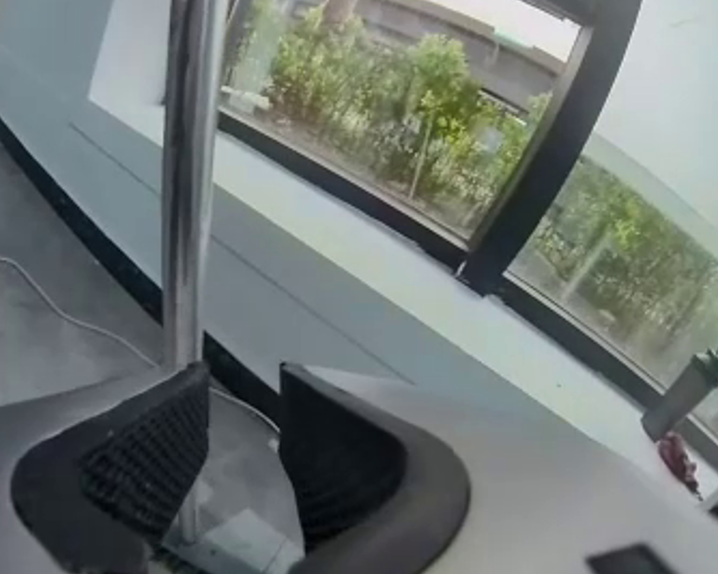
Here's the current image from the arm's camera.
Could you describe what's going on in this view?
A gripper with two black fingers is held inside a room, near a shiny metal pole and a pale ledge beneath dark-framed windows. Leafy green bushes can be seen through the glass, and a thin pale cable runs across the grey floor. At the right, a dark object and a small reddish item sit near the window.

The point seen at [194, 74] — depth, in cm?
6.9 cm.

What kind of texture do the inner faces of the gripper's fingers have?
They are black and covered in a ridged, grid-like texture.

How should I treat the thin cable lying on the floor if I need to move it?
Lift it gently without tugging, since either end may be connected to something.

